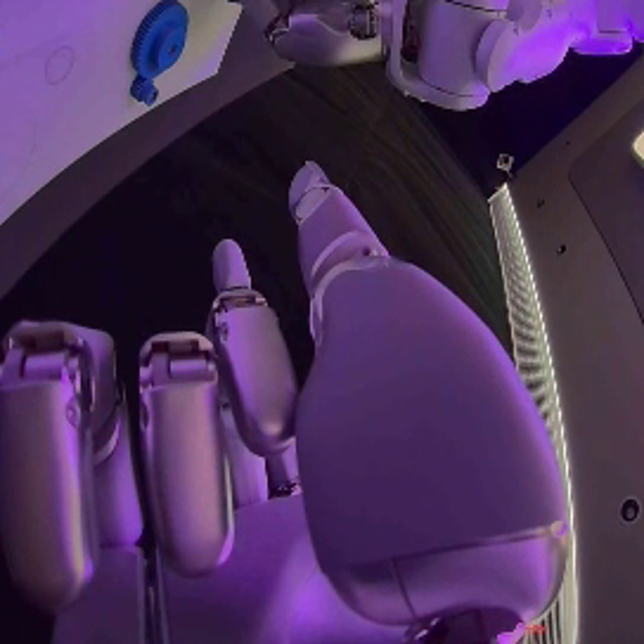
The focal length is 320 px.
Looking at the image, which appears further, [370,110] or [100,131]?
[370,110]

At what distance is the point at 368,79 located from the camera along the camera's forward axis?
188.6cm

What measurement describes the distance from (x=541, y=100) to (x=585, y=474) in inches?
98.23

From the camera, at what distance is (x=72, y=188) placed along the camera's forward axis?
0.26m

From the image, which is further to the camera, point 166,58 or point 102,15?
point 166,58

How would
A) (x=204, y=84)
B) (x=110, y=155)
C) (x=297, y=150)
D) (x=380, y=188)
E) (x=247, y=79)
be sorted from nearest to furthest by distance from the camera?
(x=110, y=155), (x=204, y=84), (x=247, y=79), (x=297, y=150), (x=380, y=188)

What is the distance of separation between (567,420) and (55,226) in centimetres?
195.9

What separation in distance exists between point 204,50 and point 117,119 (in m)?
0.13

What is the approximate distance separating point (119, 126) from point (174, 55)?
82 millimetres

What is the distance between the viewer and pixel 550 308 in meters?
1.74

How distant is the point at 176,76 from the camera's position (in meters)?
0.30

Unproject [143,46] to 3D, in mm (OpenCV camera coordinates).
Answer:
(-147, -181, 199)

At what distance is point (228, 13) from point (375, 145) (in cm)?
139.6

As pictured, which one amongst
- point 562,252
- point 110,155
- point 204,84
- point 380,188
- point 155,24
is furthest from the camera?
point 562,252

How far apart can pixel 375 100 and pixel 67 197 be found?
1957mm

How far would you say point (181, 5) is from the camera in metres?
0.21

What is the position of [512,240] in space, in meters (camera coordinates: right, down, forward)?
(1.577, -0.529, 2.337)

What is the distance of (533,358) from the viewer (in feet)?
5.59

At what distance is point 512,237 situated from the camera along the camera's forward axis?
7.718 feet

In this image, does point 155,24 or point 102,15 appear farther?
point 155,24

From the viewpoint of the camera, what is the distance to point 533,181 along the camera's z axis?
237.9cm

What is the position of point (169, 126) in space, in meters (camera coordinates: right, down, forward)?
(-0.211, -0.215, 0.379)

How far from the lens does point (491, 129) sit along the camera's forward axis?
8.120 feet
